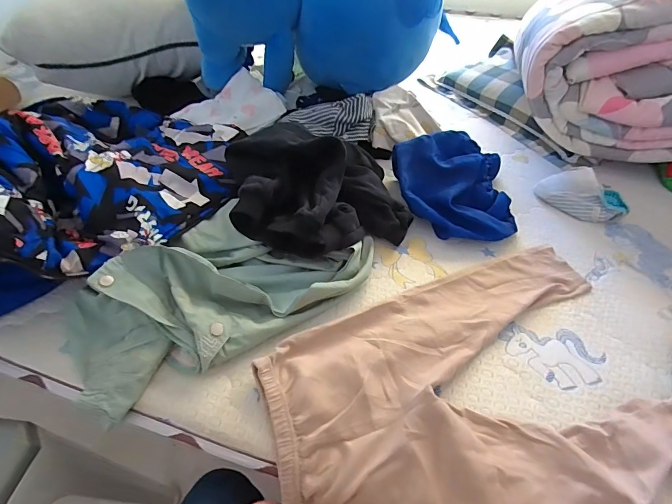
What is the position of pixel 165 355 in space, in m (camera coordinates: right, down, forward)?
(-0.226, 0.137, 0.507)

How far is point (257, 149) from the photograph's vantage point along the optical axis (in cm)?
66.5

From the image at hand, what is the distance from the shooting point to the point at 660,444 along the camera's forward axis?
16.03 inches

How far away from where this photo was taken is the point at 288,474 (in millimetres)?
424

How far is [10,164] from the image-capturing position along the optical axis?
587 mm

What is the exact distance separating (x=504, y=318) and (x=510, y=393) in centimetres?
10.5

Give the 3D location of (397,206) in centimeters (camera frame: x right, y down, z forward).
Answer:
(11.0, -8.0, 67.8)

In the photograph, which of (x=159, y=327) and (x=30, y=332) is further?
(x=30, y=332)

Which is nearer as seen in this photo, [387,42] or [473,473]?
[473,473]

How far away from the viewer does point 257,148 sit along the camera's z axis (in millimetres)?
665

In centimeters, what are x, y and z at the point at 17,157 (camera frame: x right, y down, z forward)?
(-49.3, -14.6, 59.3)

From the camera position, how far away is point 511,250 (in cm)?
67.3

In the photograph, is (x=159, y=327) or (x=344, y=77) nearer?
(x=159, y=327)

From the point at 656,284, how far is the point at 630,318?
10.2cm

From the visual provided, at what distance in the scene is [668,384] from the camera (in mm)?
503

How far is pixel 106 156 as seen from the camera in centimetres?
63.3

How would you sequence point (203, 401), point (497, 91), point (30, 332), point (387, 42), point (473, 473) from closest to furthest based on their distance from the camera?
point (473, 473), point (203, 401), point (30, 332), point (387, 42), point (497, 91)

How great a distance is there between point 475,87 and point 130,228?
970mm

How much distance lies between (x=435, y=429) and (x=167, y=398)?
12.83 inches

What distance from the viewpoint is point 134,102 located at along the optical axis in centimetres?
110.6

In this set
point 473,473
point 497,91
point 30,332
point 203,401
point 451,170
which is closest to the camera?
point 473,473

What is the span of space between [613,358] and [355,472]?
38.7 centimetres

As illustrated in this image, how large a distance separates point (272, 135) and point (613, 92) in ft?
2.244
